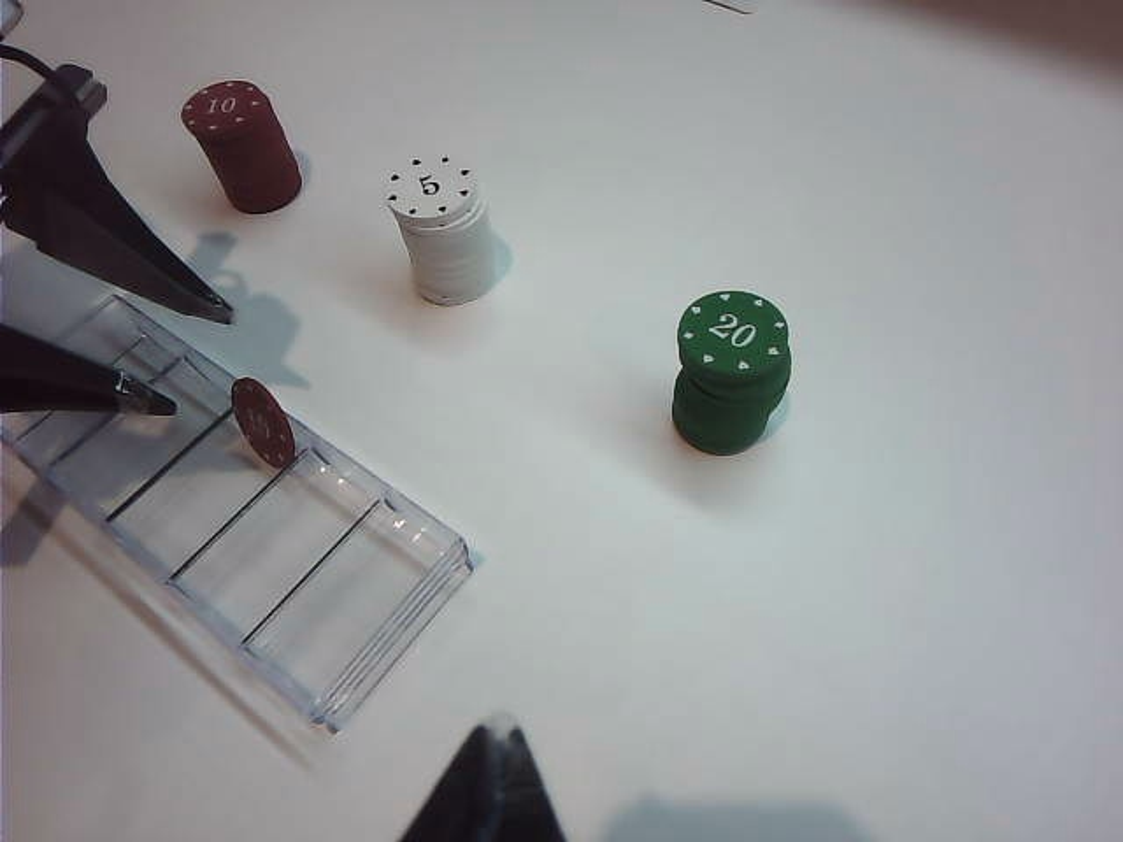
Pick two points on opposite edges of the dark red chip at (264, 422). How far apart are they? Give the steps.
Physical size ≈ 3.8 cm
Endpoints: (238, 379), (288, 463)
Size in the image = √((288 − 238)² + (463 − 379)²) = 98 px
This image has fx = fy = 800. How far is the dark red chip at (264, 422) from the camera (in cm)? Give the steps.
Distance from the camera = focal length × physical size / size in the image = 800 × 3.8 / 98 = 31.0 cm
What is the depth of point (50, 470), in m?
0.34
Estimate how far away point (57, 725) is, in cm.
27.9
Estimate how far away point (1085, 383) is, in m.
0.33
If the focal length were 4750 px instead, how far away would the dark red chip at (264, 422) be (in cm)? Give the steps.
Distance from the camera = focal length × physical size / size in the image = 4750 × 3.8 / 98 = 184.2 cm
